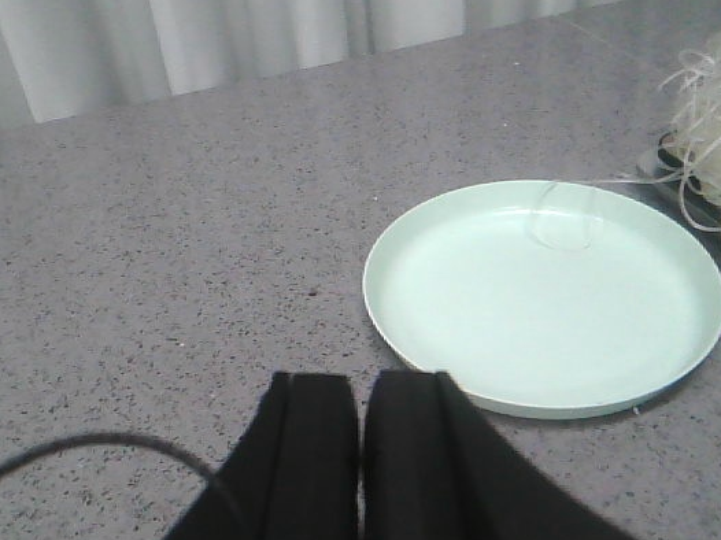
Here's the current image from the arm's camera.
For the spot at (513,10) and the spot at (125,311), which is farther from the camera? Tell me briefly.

The spot at (513,10).

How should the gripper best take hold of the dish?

It should grasp the dish by its raised rim, with one finger on the inside and one on the outside, and keep it level while lifting.

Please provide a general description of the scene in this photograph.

A pale mint-coloured plate rests on a speckled grey surface, with dark gripper fingers and a dark curved cable-like strand in the foreground. A pale, stringy object is partly visible at the right edge. A light, vertically ridged backdrop appears along the top left.

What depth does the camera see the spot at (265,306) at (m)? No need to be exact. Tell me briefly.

Roughly 0.39 metres.

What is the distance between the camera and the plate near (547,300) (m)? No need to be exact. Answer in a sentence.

It's 0.37 metres away.

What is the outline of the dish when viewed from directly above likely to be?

The dish appears to be round.

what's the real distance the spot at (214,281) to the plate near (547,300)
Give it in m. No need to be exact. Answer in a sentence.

I get 0.20 metres.

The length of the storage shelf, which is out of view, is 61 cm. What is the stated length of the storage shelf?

It is 61 cm.

